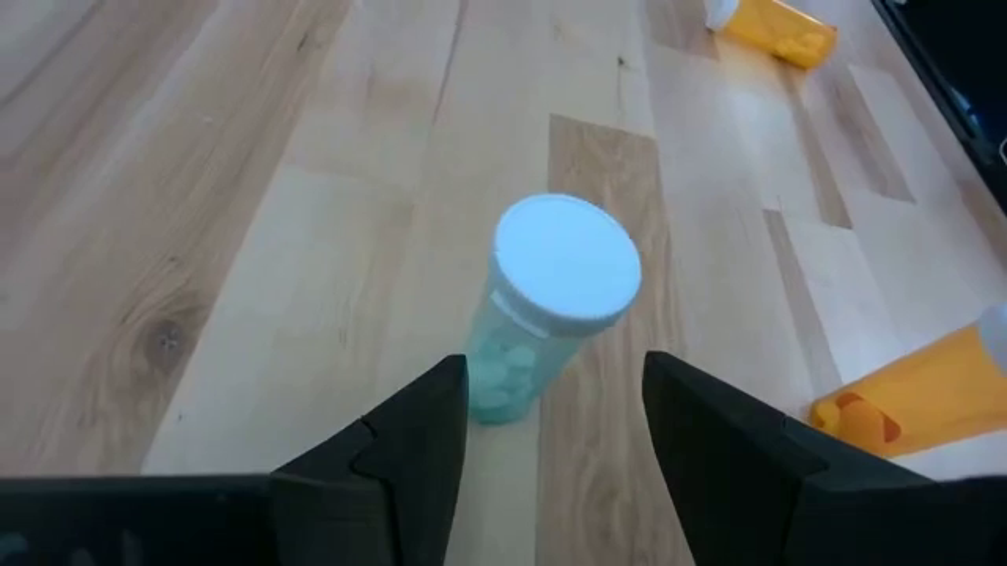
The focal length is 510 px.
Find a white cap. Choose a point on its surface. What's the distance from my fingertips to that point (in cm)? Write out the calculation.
Where the fingertips would meet: at (556, 377), depth ≈ 11.0 cm
White cap: at (564, 261), depth ≈ 8.4 cm
Ahead = object depth - fingertip depth = 8.4 - 11.0 = -2.6 cm
Right of the fingertips ≈ -0.1 cm
Down from the fingertips ≈ -2.3 cm
Straight-line distance = √(ahead² + right² + down²) = √((-2.6)² + (-0.1)² + (-2.3)²) = 3.5 cm
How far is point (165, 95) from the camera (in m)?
0.162
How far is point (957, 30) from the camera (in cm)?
33.3
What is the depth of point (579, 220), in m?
0.090
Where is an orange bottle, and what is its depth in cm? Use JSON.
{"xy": [929, 401], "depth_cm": 12.2}
